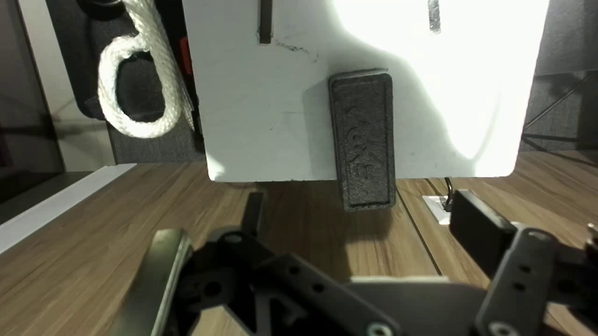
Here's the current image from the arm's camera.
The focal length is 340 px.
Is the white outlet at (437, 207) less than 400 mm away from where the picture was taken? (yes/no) No.
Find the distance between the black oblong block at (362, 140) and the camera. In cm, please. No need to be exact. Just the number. 30
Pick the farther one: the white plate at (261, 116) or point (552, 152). point (552, 152)
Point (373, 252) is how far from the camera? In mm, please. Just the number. 698
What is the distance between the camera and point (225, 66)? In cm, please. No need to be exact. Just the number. 31
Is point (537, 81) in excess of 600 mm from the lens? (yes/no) Yes.
